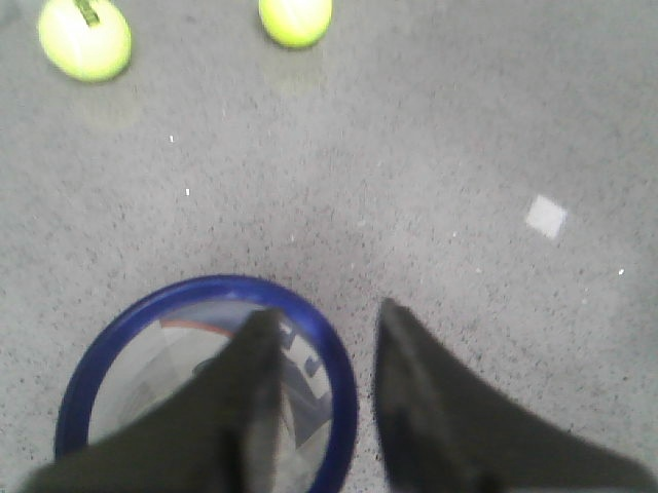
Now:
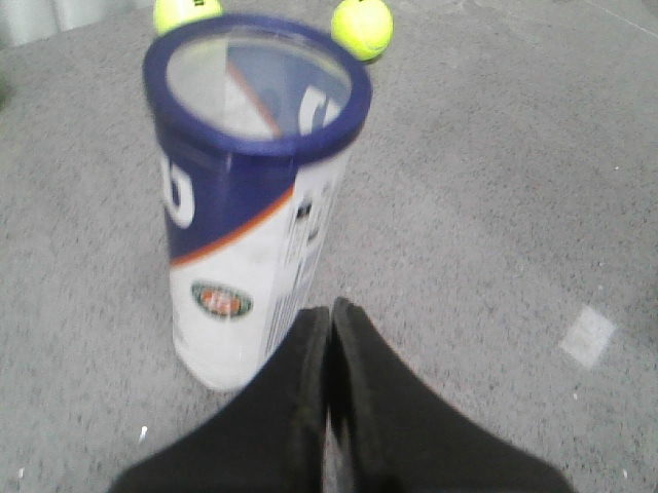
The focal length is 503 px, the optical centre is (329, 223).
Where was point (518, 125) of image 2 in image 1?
[489, 100]
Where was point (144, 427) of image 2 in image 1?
out of view
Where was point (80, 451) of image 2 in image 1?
out of view
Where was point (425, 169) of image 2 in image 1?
[394, 186]
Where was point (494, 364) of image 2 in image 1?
hidden
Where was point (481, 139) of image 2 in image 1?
[450, 128]
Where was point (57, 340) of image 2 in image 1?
out of view
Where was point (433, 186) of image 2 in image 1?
[406, 207]
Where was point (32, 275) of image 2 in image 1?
out of view
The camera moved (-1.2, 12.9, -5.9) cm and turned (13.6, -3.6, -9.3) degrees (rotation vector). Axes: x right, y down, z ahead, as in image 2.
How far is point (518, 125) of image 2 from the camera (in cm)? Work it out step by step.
Same point in image 1: (489, 100)
Lens distortion: small
With the camera's turn undone = (489, 100) rotated by (-13.6, 3.6, 9.3) degrees = (529, 250)
Parallax in y = 250 - 125 = 125 px
Pixels from centre = 250 - 223 = 27 px
Depth = (focal length * move down - pixels from centre * move ahead) / parallax = (503 * 12.9 - 27 * (-5.9)) / 125 = (6488.7 - (-159.3)) / 125 = 6648 / 125 = 53.2 cm
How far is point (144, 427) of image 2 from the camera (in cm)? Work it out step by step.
Same point in image 1: out of view, so can't triangulate
Estimated depth ≈ 29.0 cm
